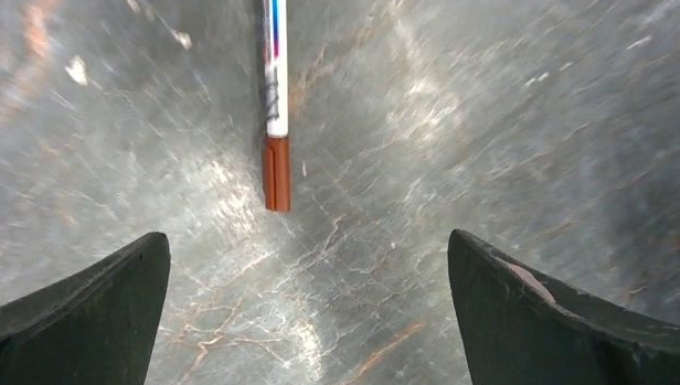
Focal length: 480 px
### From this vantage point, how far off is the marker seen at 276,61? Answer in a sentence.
The camera is separated from the marker seen at 276,61 by 218 mm.

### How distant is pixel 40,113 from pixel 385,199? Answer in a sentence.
Taking depth into account, pixel 385,199 and pixel 40,113 are 173 mm apart.

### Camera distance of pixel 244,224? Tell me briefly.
The depth at pixel 244,224 is 249 mm.

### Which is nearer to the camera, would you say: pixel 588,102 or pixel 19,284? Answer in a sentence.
Of pixel 588,102 and pixel 19,284, the lower depth value goes to pixel 19,284.

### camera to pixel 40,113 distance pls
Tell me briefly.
Measured from the camera, pixel 40,113 is 202 mm away.

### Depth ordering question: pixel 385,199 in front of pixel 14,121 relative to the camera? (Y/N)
N

